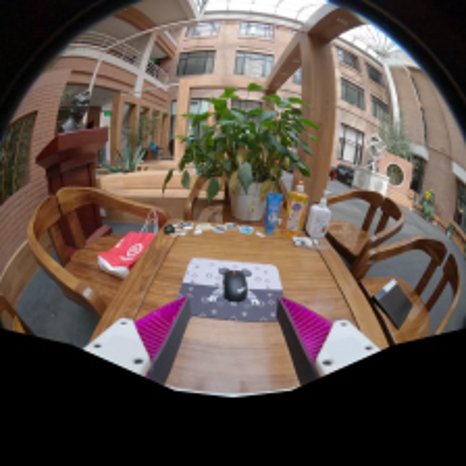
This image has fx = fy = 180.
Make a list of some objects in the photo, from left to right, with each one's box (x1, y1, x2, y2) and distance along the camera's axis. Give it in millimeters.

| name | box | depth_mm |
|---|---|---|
| red bag | [98, 210, 158, 279] | 656 |
| gray mouse pad | [179, 258, 283, 322] | 458 |
| wooden chair | [183, 177, 287, 223] | 1358 |
| black computer mouse | [223, 270, 248, 302] | 425 |
| blue tube | [264, 193, 283, 233] | 667 |
| orange liquid bottle | [283, 181, 308, 237] | 643 |
| white bottle | [306, 198, 331, 239] | 678 |
| wooden chair | [327, 189, 404, 273] | 1090 |

